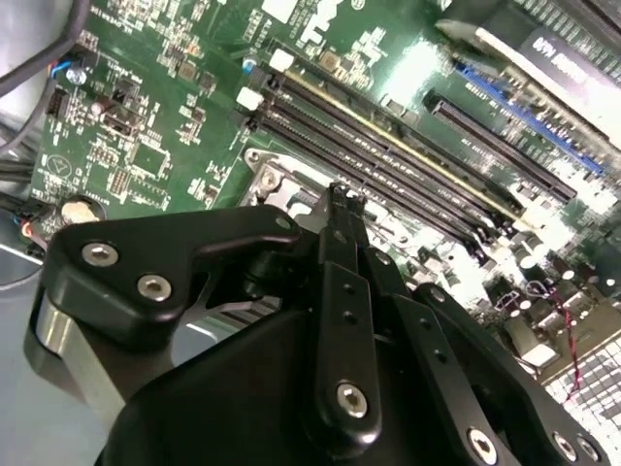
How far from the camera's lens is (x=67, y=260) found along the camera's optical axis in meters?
0.069

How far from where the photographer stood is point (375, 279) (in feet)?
0.375

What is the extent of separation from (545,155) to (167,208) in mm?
198

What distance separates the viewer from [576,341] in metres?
0.219

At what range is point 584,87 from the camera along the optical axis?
10.7 centimetres

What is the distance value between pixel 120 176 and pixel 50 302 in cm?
14.4

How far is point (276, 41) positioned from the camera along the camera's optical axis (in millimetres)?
165

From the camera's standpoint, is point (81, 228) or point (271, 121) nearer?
point (81, 228)

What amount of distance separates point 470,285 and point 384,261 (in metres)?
0.132

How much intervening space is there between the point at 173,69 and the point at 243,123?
43 mm

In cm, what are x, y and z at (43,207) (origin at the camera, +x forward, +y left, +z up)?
(20.7, 14.4, 1.2)

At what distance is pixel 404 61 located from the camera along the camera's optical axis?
0.169 meters

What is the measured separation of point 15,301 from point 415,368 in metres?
0.213

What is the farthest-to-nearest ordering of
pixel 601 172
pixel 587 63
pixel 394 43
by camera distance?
pixel 601 172 → pixel 394 43 → pixel 587 63

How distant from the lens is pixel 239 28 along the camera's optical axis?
0.535ft

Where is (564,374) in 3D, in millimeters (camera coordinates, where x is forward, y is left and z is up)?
(219, -147, -83)

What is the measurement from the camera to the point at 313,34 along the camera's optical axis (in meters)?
0.164

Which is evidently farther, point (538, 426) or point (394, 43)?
point (394, 43)

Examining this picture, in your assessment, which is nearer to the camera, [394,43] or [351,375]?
[351,375]

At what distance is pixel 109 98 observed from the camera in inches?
6.91

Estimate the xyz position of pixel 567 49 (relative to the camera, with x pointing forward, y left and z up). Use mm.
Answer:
(102, -69, 49)

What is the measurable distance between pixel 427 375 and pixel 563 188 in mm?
158

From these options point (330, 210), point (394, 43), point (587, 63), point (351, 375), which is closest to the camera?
point (351, 375)
